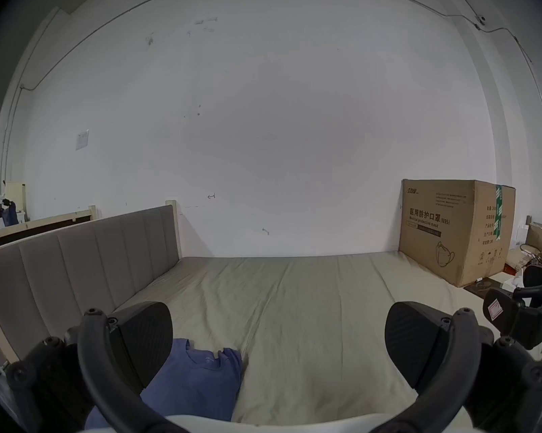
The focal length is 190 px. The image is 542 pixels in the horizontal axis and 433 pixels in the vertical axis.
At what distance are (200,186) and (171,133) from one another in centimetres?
43.0

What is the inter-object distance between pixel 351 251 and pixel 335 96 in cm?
101.6

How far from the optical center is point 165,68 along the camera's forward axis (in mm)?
1021

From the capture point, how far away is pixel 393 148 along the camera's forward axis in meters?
1.05

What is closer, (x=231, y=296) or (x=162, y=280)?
(x=231, y=296)

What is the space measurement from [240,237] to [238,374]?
881 mm

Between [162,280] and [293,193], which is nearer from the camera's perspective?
[162,280]

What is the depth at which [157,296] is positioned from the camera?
69.3cm

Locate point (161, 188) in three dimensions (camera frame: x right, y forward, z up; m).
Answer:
(-0.741, 1.161, 0.189)

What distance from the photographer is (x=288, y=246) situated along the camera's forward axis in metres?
1.18

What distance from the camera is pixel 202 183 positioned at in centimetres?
114.5

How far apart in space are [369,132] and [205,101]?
1.07m

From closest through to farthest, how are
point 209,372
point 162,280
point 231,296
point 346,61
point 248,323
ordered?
1. point 209,372
2. point 248,323
3. point 231,296
4. point 162,280
5. point 346,61

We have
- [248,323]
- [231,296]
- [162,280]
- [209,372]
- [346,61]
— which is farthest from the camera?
[346,61]

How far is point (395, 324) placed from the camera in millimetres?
71

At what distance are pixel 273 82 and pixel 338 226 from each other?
1.01m

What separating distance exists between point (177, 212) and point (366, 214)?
4.042 ft

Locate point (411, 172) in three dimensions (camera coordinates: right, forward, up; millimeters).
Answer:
(956, 1063, 305)

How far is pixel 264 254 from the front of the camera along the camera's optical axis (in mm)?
1196

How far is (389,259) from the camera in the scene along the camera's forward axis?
996 millimetres

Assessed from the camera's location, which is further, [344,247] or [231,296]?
[344,247]

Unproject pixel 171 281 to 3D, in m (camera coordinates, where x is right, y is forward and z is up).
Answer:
(-0.496, 0.847, -0.324)

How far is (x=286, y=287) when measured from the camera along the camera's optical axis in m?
0.80
